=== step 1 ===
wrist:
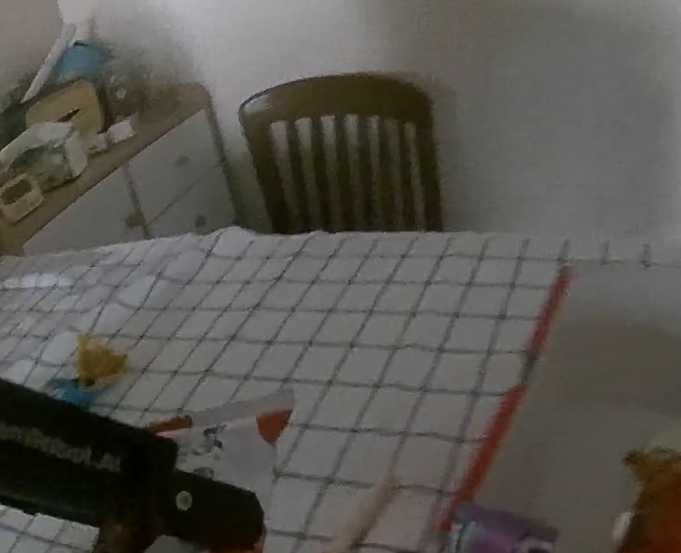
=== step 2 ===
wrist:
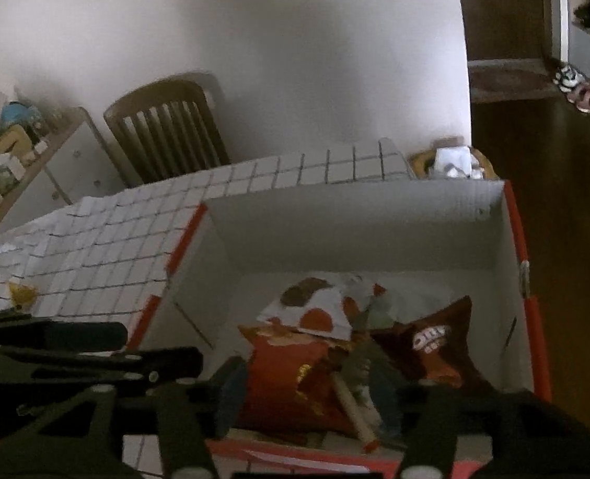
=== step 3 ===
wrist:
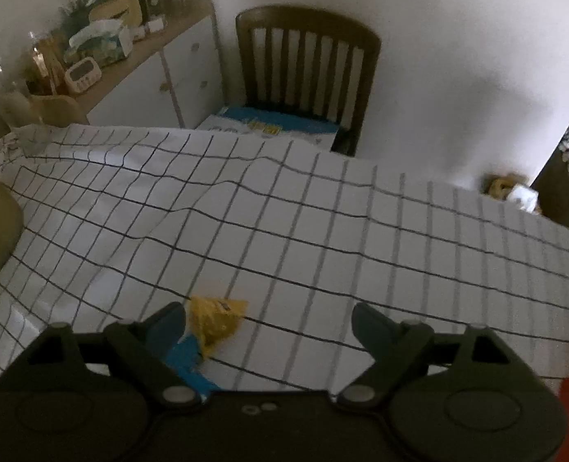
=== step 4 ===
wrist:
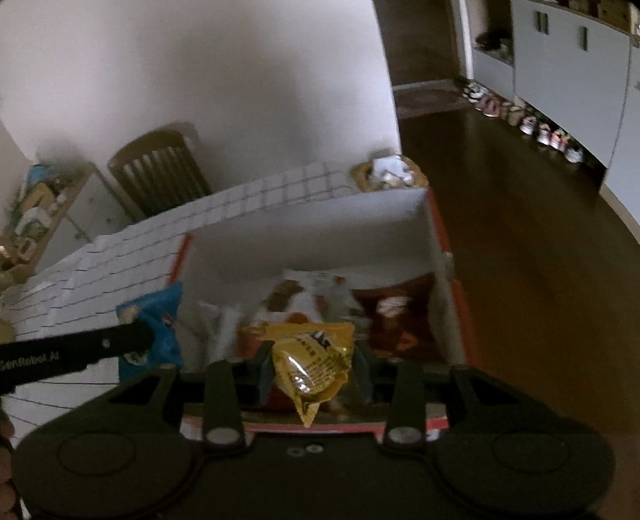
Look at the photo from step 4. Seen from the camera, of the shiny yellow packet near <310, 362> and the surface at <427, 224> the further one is the surface at <427, 224>.
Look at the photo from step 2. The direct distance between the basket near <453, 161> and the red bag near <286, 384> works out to 1.11 m.
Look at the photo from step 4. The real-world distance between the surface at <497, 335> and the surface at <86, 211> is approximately 1.71 m.
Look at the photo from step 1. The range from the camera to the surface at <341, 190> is 1.43 m.
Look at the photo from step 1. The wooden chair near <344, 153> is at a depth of 1.39 m.
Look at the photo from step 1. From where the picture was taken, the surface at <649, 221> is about 1.24 m away.
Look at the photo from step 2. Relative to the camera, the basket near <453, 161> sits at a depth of 1.17 m.
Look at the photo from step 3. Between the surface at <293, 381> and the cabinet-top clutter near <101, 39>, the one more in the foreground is the surface at <293, 381>.
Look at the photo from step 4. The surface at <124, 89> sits 0.89 m from the camera.
